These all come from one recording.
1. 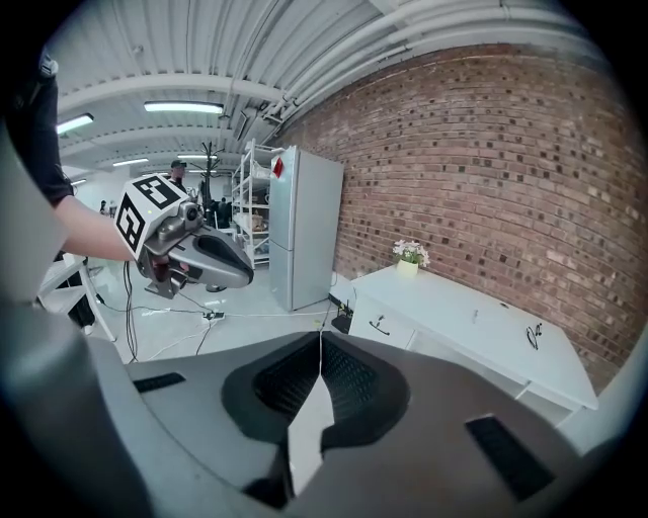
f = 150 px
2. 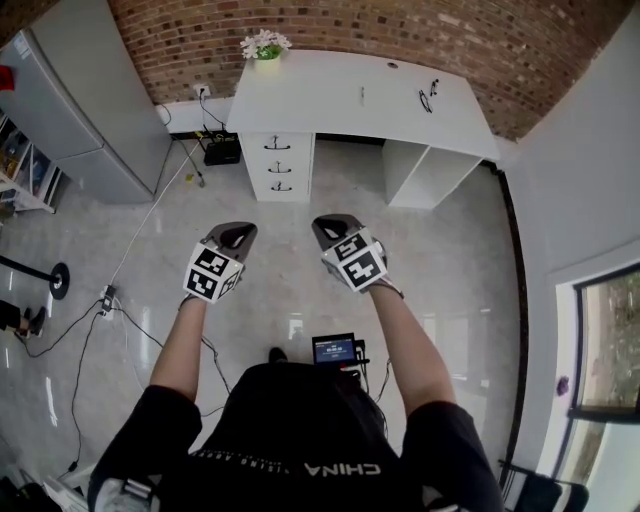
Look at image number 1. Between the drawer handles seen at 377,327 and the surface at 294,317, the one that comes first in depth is the drawer handles seen at 377,327.
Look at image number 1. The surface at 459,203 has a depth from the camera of 0.747m.
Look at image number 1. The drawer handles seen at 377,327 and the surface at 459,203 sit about 0.906m from each other.
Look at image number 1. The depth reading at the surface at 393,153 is 1.029m.
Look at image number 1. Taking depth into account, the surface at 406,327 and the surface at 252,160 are 2.562m apart.
